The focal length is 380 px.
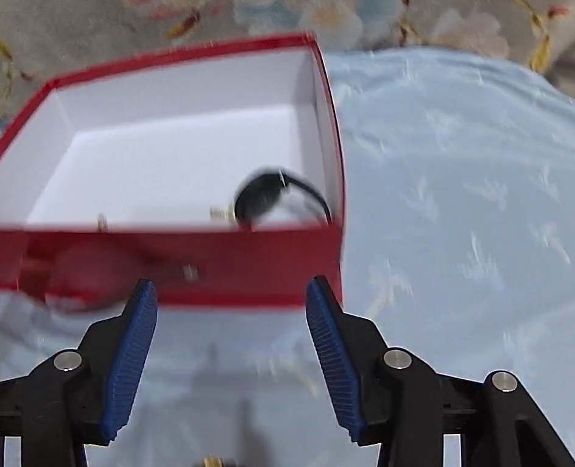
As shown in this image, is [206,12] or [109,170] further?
[206,12]

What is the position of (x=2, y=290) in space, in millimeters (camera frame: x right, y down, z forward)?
(-268, 63, 284)

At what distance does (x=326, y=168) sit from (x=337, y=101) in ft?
0.431

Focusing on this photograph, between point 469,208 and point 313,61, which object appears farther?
point 313,61

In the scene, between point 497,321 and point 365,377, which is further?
point 497,321

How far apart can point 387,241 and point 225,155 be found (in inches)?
7.14

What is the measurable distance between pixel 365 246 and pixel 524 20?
1.352 feet

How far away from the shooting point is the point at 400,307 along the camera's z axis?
26.3cm

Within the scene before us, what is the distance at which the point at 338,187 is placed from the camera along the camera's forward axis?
0.222 m

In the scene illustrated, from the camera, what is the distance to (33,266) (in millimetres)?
227

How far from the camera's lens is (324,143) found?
330 millimetres

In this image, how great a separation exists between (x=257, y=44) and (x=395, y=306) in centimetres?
28.1

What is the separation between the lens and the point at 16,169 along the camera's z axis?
0.322 m

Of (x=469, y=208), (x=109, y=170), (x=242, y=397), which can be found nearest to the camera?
(x=242, y=397)

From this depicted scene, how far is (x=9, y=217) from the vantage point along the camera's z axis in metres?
0.310

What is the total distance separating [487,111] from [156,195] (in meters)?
0.380

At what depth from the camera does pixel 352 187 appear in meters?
0.353

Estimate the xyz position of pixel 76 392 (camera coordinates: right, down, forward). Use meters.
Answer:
(-0.044, 0.036, 0.067)

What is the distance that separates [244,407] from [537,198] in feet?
1.087

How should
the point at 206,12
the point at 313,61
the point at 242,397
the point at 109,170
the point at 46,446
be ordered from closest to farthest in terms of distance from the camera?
the point at 46,446, the point at 242,397, the point at 313,61, the point at 109,170, the point at 206,12

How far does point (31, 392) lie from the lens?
60 mm

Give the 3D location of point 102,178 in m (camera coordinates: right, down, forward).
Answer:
(-0.200, -0.058, 0.372)

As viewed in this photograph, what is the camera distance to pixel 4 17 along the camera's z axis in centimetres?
34.8
